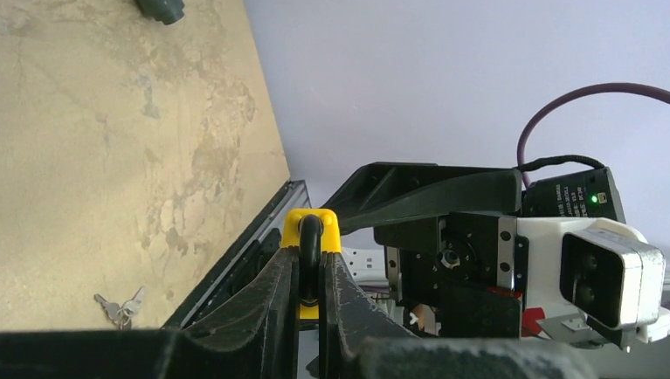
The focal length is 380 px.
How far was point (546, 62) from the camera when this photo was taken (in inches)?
27.61

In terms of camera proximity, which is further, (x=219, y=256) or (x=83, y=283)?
(x=219, y=256)

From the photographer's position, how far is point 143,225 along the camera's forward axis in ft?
1.50

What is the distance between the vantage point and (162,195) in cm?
49.1

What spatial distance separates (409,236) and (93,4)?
42.9 cm

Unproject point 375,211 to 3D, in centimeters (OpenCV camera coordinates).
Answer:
(2.2, 1.2, 21.0)

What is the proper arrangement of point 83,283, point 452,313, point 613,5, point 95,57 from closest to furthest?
point 452,313 < point 83,283 < point 95,57 < point 613,5

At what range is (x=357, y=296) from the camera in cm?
9.4

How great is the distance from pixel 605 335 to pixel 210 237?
50.7cm

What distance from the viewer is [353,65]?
0.79 metres

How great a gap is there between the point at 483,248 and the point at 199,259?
0.43 meters

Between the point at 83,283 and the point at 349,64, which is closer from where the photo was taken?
the point at 83,283

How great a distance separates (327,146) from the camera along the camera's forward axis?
2.902ft

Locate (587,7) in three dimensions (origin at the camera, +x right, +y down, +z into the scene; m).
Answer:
(0.436, -0.314, 0.651)

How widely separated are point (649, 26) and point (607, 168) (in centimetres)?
58.1

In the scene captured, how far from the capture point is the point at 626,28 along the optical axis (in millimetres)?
650

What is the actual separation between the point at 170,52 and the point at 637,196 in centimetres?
89.7

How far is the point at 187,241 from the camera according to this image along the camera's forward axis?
0.53 meters

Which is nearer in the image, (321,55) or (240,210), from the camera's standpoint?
(240,210)

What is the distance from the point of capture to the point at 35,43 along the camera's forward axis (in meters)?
0.35

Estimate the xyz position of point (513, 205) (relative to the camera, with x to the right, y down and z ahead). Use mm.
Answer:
(97, 9, 206)

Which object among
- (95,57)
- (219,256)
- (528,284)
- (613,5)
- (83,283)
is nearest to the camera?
(528,284)

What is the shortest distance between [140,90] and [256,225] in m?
0.33
